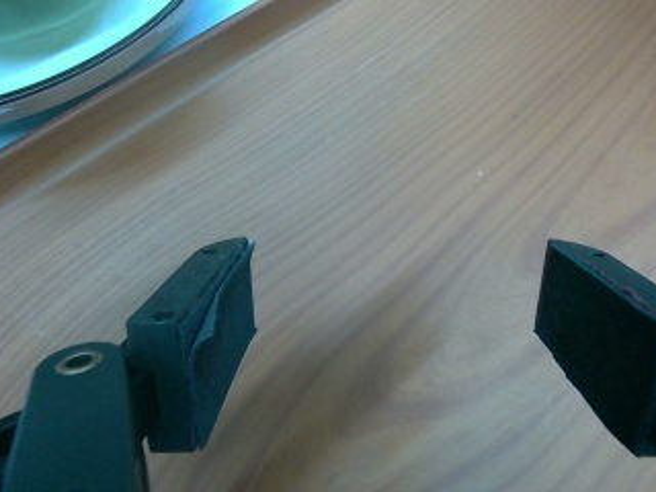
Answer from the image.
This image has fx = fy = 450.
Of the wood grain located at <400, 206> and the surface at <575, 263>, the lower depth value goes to the surface at <575, 263>.
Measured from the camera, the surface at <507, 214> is 14.5 centimetres away.
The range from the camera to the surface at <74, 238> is 13.3 centimetres.
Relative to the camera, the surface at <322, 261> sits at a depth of 13.6 centimetres.
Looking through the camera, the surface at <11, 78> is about 13.3 centimetres away.
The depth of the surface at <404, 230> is 14.1 centimetres.
